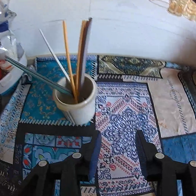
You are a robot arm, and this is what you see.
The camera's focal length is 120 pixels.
[INFO] camera proximity point (187, 76) vs the patterned cloth located at (124, 103): The patterned cloth located at (124, 103).
[INFO] point (148, 105) depth estimate: 12.7 inches.
[INFO] sensor-to-point (188, 165) distance: 2.0 inches.
[INFO] measured depth of point (123, 50): 14.5 inches.
[INFO] est. distance point (81, 134) to the patterned cloth located at (124, 103): 5.7 inches.
